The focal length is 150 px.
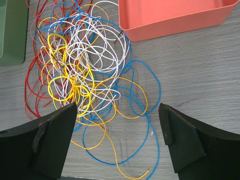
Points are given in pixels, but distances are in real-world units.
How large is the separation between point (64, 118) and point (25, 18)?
0.429 metres

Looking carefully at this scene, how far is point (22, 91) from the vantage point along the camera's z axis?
40.1 centimetres

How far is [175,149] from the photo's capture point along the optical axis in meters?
0.111

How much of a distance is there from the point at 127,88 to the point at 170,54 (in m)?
0.108

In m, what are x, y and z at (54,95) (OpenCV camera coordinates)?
(-0.166, 0.013, 0.365)

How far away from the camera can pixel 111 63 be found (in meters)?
0.322

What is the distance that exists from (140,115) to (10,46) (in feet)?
1.195

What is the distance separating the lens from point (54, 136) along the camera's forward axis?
0.330 feet

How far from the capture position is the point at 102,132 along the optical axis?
0.316m

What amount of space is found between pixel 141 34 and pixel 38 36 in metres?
0.291

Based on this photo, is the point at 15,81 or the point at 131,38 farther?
the point at 15,81

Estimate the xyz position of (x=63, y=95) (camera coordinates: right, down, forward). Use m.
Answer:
(-0.129, 0.014, 0.329)

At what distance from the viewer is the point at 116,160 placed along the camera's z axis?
0.287m

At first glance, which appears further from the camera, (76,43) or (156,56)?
(76,43)

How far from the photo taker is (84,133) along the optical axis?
329 mm

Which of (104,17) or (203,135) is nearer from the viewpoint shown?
(203,135)

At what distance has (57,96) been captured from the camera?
0.362 m
